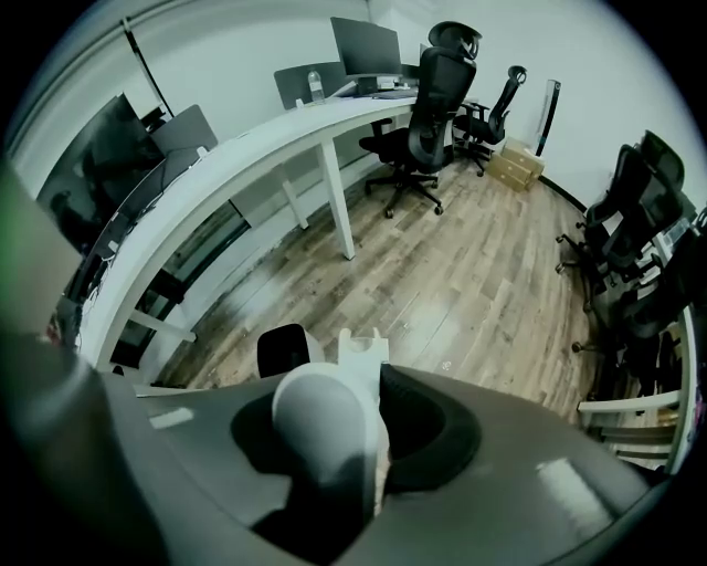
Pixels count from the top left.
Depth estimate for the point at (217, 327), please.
97.8 centimeters

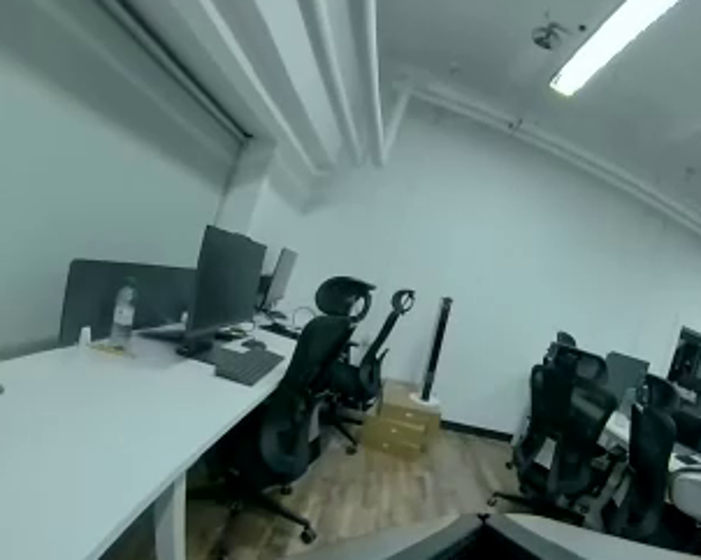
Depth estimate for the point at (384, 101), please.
296.2 centimeters

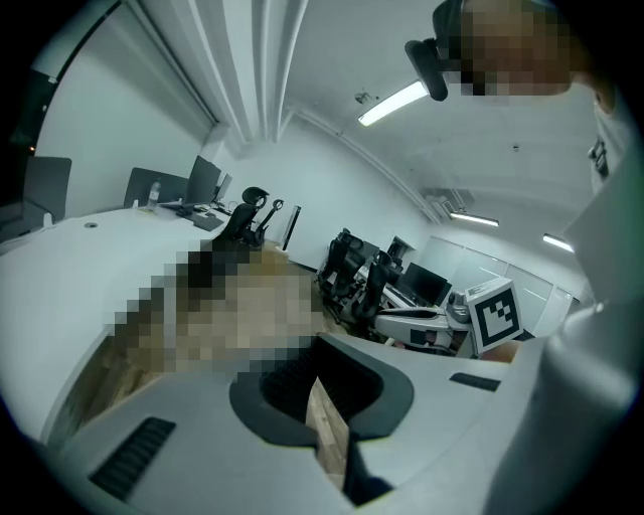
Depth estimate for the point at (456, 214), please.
305.5 centimeters

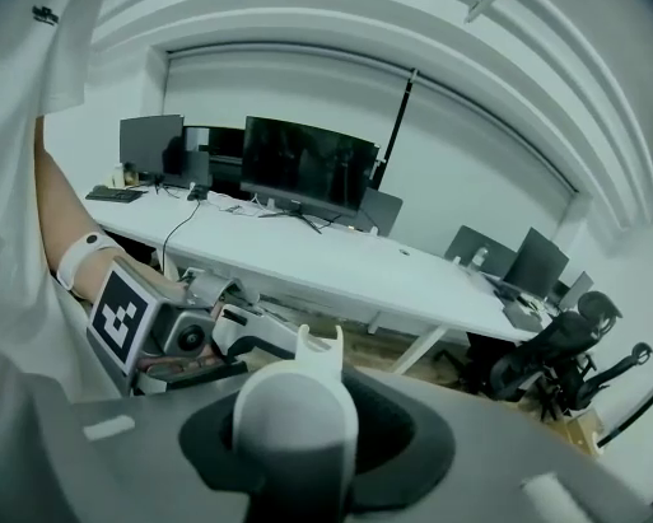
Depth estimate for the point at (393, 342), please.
145.6 centimeters

